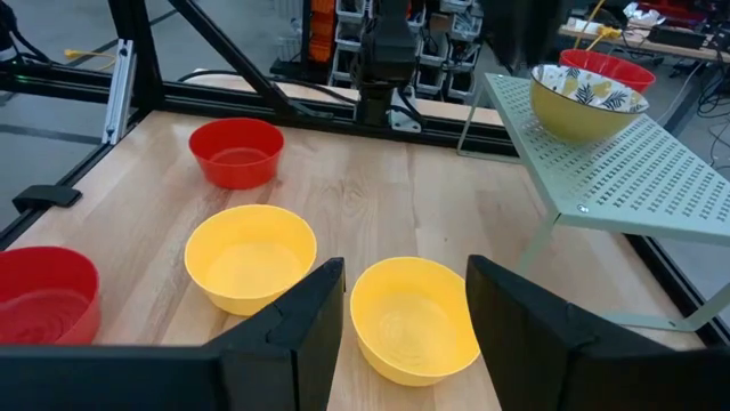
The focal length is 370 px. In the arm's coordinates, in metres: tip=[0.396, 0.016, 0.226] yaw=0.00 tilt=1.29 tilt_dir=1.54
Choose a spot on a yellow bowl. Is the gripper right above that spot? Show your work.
Yellow bowl: at (252, 246)
Where the gripper would land: below the image
Error right in the image ~ -0.111 m
Error up in the image ~ 0.220 m
Image right, in the arm's axes = (cos(yaw), sin(yaw)) = (cos(0.00), sin(0.00)) = (1.000, 0.000)
Image up, in the arm's axes = (-sin(yaw), cos(yaw)) = (0.000, 1.000)
Move = error right * image right + error up * image up = -0.111 * (1.000, 0.000) + 0.220 * (0.000, 1.000) = (-0.111, 0.220) m
Target = tip + move = (0.396, 0.016) + (-0.111, 0.220) = (0.285, 0.236) m
Distance to move = sqrt((-0.111)**2 + 0.220**2) = 0.246 m
Lined up (within 0.02 m)? 0.246 >= 0.02, so no
